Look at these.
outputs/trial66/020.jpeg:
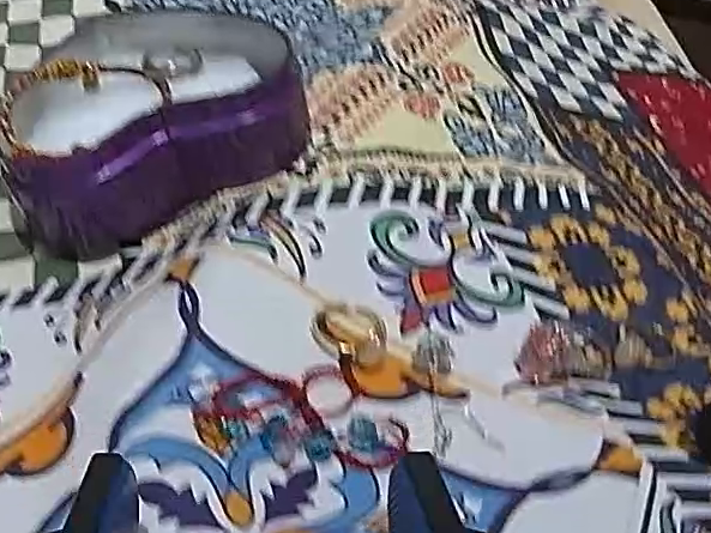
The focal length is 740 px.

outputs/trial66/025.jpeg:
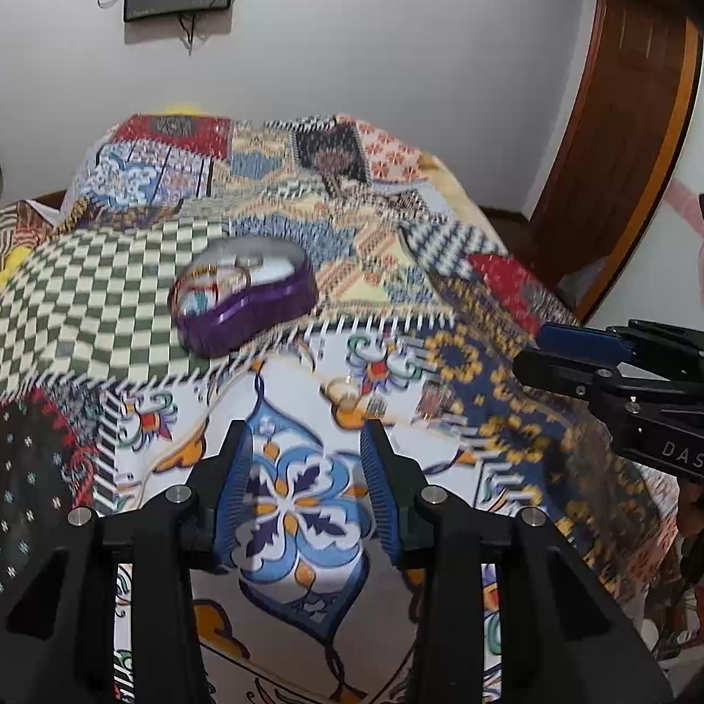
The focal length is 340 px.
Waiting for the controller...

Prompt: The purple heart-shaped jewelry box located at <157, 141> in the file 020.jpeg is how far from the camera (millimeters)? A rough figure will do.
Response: 212 millimetres

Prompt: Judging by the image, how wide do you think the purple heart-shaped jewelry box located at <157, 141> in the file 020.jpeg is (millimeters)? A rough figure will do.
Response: 100 millimetres

